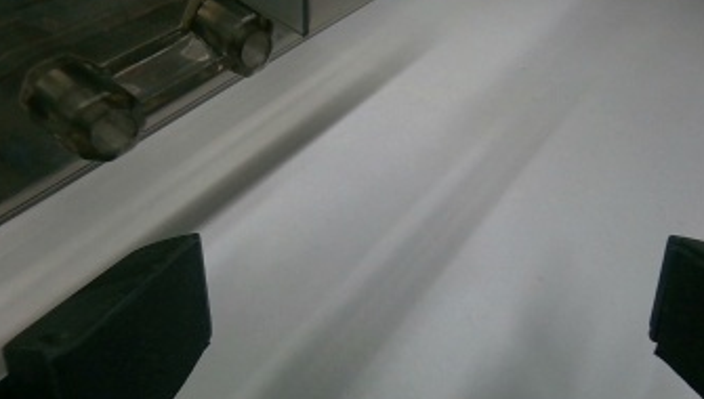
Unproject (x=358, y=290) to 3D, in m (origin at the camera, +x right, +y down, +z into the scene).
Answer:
(0.002, 0.028, 0.138)

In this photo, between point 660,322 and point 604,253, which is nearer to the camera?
point 660,322

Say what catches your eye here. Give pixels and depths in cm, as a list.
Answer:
- drawer knobs [85,106]: 6.1 cm

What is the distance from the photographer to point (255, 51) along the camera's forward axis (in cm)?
7.3

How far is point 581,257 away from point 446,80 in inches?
3.91

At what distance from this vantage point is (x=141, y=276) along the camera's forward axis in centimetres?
7.3

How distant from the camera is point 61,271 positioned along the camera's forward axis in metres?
0.142

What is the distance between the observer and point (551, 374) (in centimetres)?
12.1

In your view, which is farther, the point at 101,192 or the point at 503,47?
the point at 503,47

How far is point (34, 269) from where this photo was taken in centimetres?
14.3

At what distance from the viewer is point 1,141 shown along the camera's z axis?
0.461ft

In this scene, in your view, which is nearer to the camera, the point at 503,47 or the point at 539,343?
the point at 539,343

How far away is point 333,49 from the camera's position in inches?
8.60

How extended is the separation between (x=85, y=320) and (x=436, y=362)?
8.9 cm

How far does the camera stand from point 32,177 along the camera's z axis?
152 mm

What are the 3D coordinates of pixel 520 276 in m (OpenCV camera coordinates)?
(0.054, 0.025, 0.141)

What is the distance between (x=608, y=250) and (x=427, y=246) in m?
0.062

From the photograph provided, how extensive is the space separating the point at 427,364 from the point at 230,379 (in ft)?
0.175
